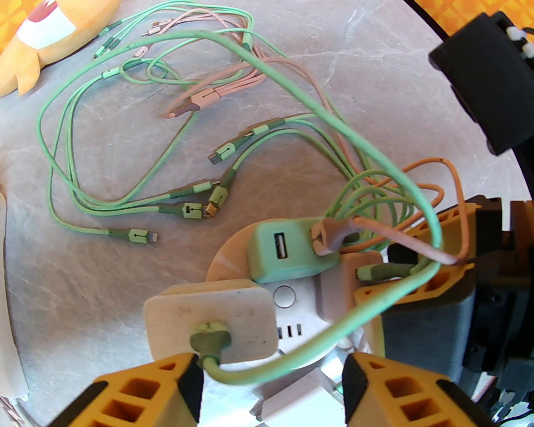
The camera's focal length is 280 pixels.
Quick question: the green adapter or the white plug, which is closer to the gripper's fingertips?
the white plug
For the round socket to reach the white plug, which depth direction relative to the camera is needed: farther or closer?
closer
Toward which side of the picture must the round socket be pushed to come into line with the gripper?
left
